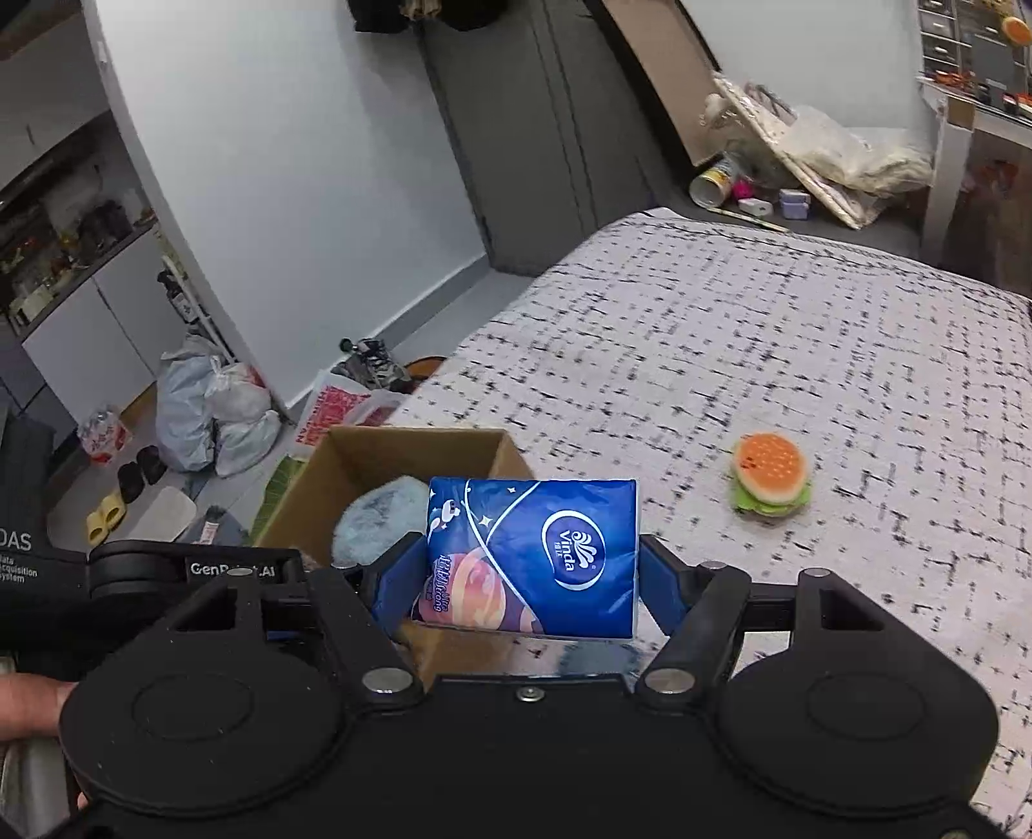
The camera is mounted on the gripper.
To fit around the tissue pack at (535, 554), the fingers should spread 2 in.
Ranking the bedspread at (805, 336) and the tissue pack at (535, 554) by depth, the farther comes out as the bedspread.
